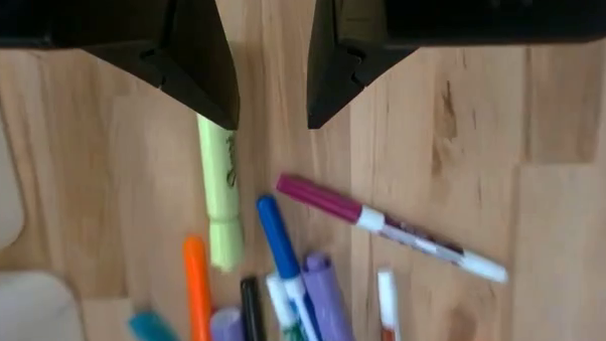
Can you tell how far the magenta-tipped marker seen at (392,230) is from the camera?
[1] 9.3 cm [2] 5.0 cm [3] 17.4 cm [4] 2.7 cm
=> 3
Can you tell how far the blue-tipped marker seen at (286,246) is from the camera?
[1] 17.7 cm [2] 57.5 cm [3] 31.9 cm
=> 1
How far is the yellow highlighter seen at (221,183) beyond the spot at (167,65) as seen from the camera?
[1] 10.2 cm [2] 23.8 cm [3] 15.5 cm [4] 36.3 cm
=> 1
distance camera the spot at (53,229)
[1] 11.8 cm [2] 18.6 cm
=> 2
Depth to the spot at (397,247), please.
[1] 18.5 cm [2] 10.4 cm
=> 1
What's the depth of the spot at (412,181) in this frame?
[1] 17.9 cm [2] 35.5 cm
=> 1
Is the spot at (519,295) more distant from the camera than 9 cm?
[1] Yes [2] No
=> 1
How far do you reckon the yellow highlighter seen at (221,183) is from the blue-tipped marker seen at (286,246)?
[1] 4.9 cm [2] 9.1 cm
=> 1
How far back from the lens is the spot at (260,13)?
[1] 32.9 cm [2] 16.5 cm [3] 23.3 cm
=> 2
